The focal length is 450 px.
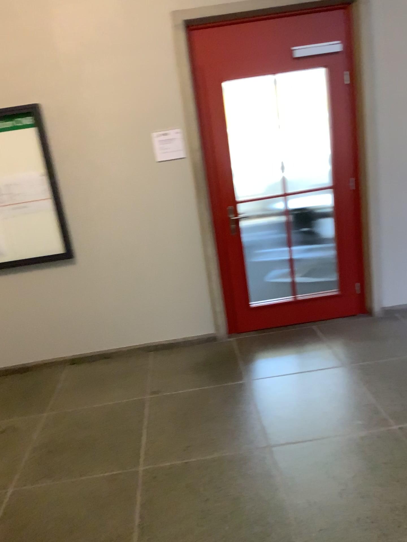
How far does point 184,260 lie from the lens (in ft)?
11.6

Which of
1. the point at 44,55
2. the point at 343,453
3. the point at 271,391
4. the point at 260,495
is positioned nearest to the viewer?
the point at 260,495

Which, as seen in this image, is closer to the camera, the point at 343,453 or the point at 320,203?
the point at 343,453

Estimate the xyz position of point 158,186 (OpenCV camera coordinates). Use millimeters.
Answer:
(-329, -596, 3391)

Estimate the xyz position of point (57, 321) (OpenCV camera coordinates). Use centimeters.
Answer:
(-116, 45, 358)

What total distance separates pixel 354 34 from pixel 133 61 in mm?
1607

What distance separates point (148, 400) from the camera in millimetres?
2963

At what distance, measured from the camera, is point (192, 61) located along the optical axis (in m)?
3.24

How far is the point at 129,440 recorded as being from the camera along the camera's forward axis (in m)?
2.57

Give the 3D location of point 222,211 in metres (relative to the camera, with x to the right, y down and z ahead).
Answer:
(0.16, -0.42, 3.50)

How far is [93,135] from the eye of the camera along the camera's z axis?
3.27 metres

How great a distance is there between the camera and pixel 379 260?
363cm

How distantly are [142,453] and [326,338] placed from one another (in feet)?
5.67

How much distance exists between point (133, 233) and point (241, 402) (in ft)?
4.94

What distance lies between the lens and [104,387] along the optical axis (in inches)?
126

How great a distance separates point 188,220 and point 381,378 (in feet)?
5.75

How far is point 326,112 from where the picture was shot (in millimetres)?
3396

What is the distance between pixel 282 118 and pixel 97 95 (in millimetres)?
1358

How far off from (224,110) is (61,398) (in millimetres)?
2385

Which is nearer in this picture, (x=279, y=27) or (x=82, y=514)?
(x=82, y=514)

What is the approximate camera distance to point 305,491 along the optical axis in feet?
6.69

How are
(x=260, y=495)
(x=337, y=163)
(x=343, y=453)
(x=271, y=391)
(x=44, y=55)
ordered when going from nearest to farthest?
1. (x=260, y=495)
2. (x=343, y=453)
3. (x=271, y=391)
4. (x=44, y=55)
5. (x=337, y=163)

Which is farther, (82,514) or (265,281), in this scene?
(265,281)
